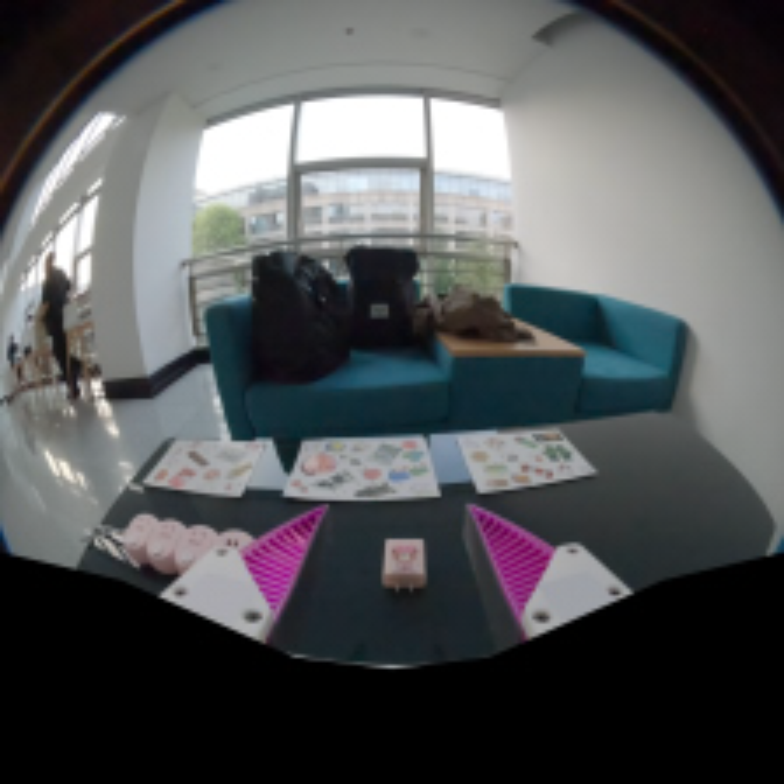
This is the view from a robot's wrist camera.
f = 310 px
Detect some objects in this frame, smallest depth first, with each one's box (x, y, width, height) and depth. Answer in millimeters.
pink charger: [147, 518, 39, 56], 233 mm
pink charger: [175, 525, 45, 49], 254 mm
sticker sheet: [144, 441, 126, 56], 425 mm
sticker sheet: [284, 438, 157, 62], 448 mm
sticker sheet: [458, 430, 137, 64], 449 mm
black backpack: [252, 252, 98, 130], 787 mm
brown jacket: [413, 287, 119, 56], 902 mm
teal sofa: [206, 284, 480, 157], 1110 mm
black backpack: [346, 245, 74, 101], 1159 mm

